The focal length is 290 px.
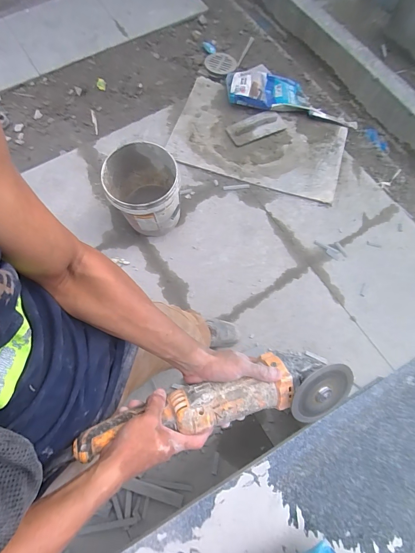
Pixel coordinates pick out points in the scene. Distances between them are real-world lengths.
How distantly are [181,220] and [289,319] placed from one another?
0.67 m

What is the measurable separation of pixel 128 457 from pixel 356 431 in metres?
0.33

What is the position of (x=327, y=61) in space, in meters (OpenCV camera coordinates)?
(0.679, -1.217, 1.646)

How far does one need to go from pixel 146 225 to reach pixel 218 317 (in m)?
0.51

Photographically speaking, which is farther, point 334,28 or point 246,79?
point 334,28

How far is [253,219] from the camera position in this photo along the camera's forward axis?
4.560 ft

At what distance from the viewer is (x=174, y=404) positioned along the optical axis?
0.40m

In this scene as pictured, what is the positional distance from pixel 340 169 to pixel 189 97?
896 mm

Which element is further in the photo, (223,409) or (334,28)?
(334,28)

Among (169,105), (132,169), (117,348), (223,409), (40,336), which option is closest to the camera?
(40,336)

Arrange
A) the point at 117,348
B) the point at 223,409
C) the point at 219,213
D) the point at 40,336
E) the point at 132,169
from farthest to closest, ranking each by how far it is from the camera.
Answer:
the point at 219,213 > the point at 132,169 > the point at 117,348 > the point at 223,409 > the point at 40,336

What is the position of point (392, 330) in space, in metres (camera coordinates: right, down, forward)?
(0.789, 0.230, 1.240)

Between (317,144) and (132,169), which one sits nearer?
(132,169)

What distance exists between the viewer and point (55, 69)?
1732 millimetres

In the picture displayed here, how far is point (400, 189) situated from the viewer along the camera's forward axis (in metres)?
1.44

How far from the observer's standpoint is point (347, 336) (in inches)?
47.48

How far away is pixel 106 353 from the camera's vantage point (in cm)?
42.6

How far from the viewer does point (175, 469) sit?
106.8 centimetres

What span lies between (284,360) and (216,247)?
0.94 m

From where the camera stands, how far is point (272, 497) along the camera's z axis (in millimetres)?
415

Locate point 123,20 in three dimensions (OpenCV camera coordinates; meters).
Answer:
(-0.555, -1.686, 1.915)

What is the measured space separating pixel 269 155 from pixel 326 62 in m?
0.75

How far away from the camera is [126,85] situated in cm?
170.0
